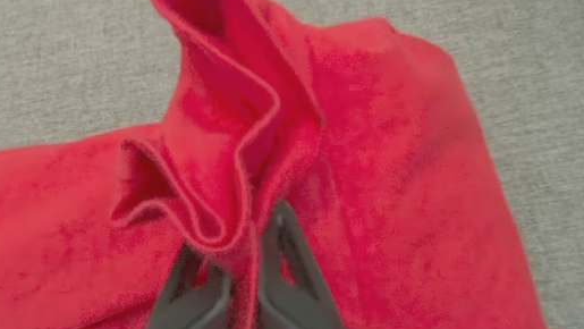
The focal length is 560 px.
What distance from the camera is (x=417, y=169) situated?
0.474 feet

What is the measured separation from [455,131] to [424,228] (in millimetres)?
29

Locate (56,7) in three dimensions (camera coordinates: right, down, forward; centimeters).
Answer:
(-9.5, -6.4, 21.7)

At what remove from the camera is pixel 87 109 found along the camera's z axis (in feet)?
0.627

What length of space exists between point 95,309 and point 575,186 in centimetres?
13.8

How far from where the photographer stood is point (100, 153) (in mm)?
162

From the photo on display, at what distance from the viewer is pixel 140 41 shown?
20.3cm

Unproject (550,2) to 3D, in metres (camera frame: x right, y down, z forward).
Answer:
(0.085, -0.054, 0.196)

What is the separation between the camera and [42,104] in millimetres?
194

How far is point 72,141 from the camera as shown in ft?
0.549

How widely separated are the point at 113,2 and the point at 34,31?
34mm

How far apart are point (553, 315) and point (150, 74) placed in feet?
0.474

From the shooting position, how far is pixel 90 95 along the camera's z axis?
0.635ft

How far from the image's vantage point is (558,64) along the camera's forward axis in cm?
18.6

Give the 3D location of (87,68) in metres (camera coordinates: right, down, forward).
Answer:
(-0.075, -0.036, 0.200)

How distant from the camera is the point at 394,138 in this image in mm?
143
